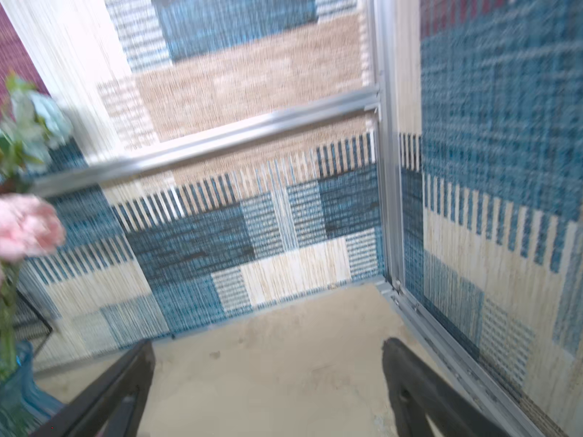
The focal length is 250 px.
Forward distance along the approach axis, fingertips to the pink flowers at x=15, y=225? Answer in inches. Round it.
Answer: 6 inches
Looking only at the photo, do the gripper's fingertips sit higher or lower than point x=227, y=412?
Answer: higher
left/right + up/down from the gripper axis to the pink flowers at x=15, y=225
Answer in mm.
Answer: 265 millimeters left; 34 millimeters down
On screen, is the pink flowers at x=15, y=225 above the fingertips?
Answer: yes
